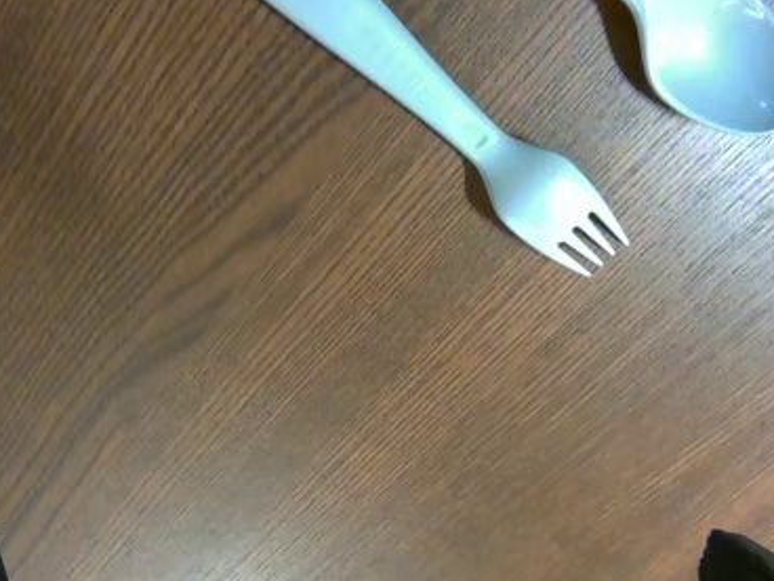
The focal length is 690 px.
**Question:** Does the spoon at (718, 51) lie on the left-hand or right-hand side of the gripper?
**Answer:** right

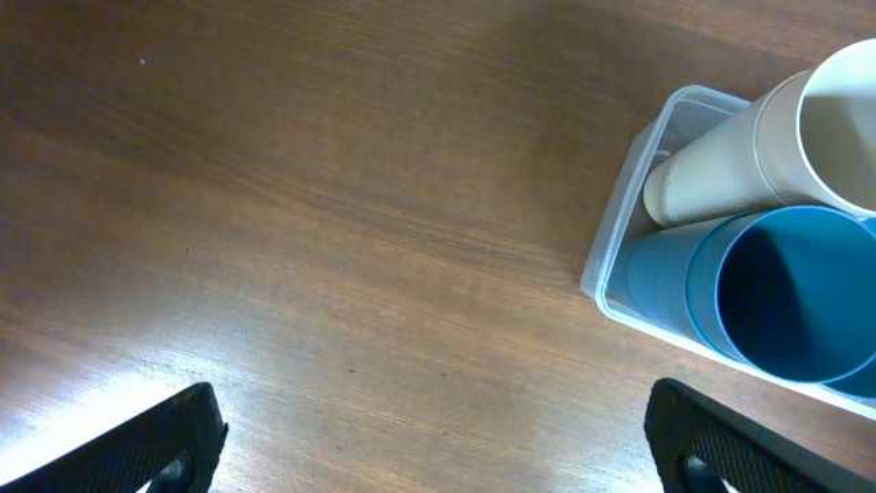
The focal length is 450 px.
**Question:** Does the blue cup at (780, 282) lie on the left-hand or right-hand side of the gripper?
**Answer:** right

